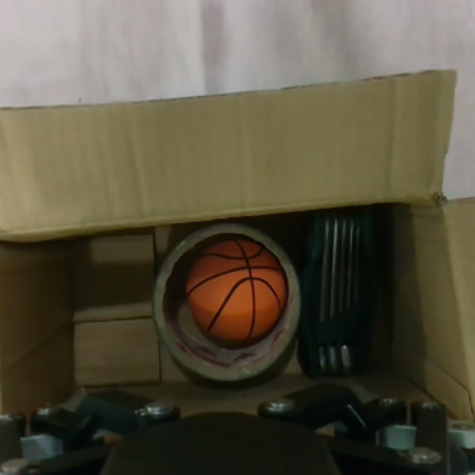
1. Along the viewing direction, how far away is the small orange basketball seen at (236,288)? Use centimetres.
Approximately 36.3 cm.
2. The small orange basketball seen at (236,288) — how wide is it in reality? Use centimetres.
Approximately 5.9 cm.
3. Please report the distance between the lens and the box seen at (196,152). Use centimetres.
Approximately 26.4 cm.
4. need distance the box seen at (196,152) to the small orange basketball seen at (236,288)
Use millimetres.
Approximately 121 mm.
